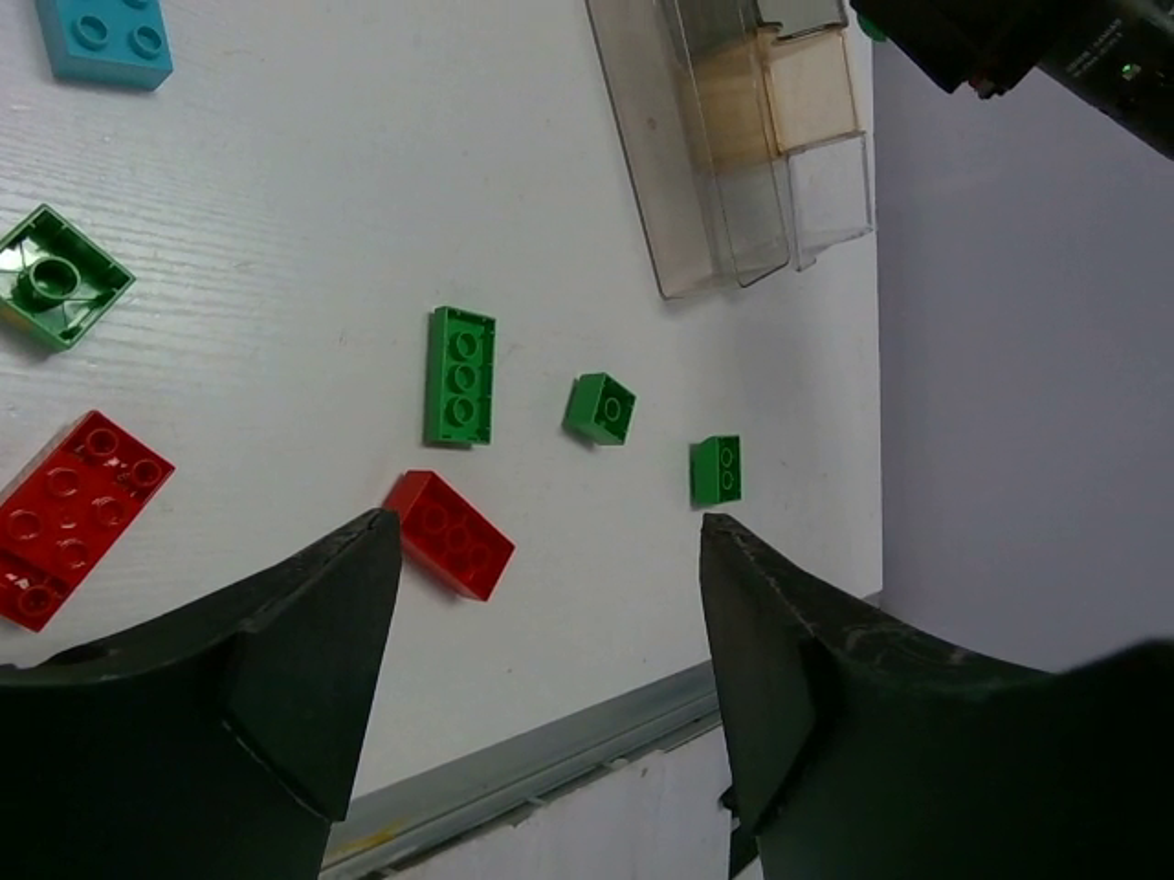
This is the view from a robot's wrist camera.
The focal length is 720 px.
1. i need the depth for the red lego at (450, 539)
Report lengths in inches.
12.9 inches.
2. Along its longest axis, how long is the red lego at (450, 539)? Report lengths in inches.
2.6 inches.
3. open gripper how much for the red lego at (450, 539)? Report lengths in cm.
3.5 centimeters.
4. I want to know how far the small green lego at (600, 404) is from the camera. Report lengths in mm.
411 millimeters.
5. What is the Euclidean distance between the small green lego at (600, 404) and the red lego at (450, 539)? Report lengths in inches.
5.1 inches.
